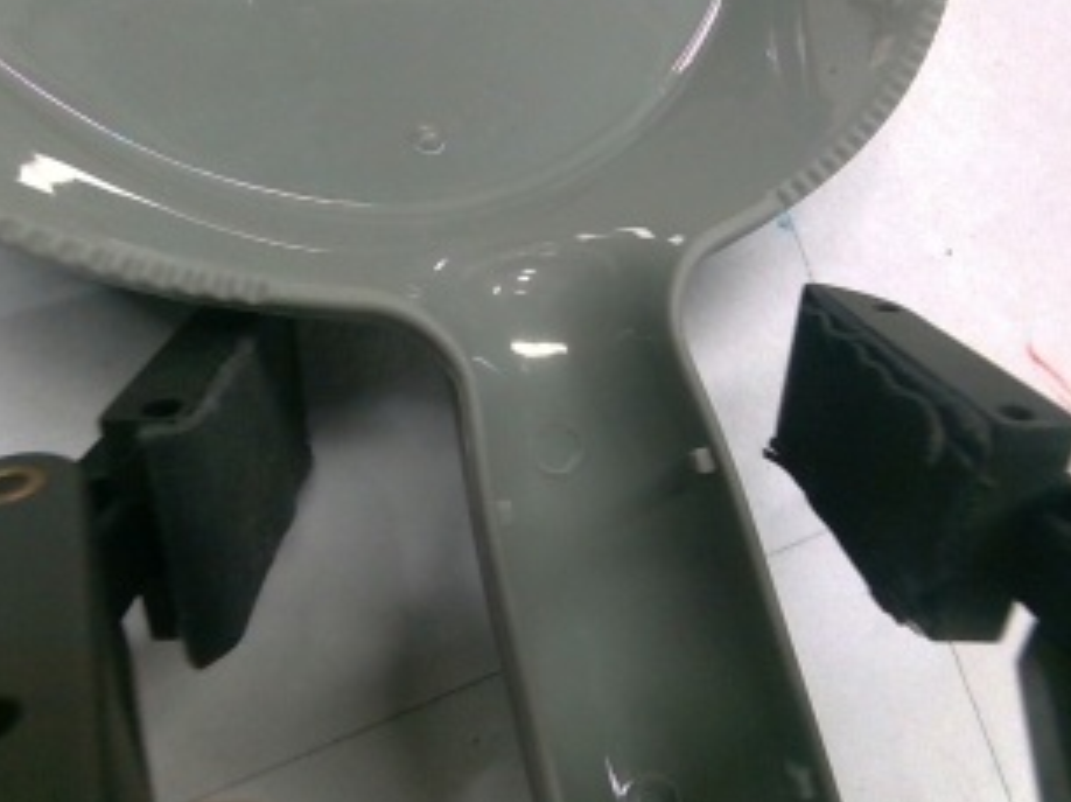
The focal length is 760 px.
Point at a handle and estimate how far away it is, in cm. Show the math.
Pixel: (652, 681)
Edges: (487, 580), (742, 519)
Span in pixels = sqrt((742 - 487)^2 + (580 - 519)^2) = 262 px
Real span: about 2.9 cm
Distance from the camera = focal length * real span / span in pixels = 760 * 2.9 / 262 = 8.4 cm
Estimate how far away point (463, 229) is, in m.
0.104
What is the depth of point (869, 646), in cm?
11.9
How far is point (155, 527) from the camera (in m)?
0.066
